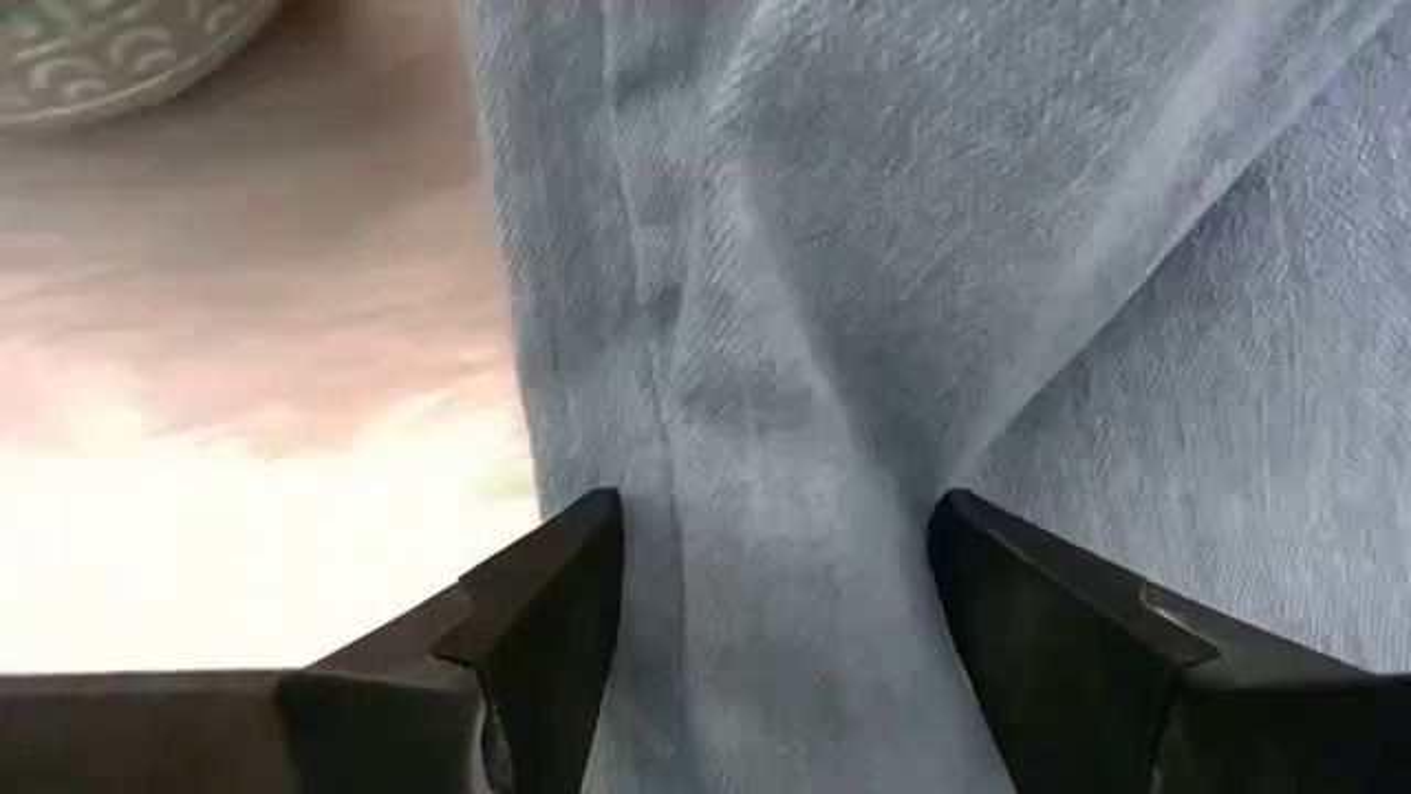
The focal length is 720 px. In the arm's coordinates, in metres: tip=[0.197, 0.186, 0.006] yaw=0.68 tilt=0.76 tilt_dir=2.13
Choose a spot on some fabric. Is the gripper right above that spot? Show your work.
Fabric: at (885, 331)
Spot straight below the gripper: (777, 527)
Offset right in the picture ≈ 0.013 m
Offset up in the picture ≈ 0.024 m
Picture right, in the arm's axes = (cos(yaw), sin(yaw)) = (cos(0.68), sin(0.68)) = (0.778, 0.629)
Picture up, in the arm's axes = (-sin(yaw), cos(yaw)) = (-0.629, 0.778)
Move = offset right * picture right + offset up * picture up = 0.013 * (0.778, 0.629) + 0.024 * (-0.629, 0.778) = (-0.005, 0.027) m
New position = tip + move = (0.197, 0.186) + (-0.005, 0.027) = (0.192, 0.213) m
Distance to move = sqrt((-0.005)^2 + 0.027^2) = 0.027 m
Lined up (within 0.02 m)? 0.027 >= 0.02, so no
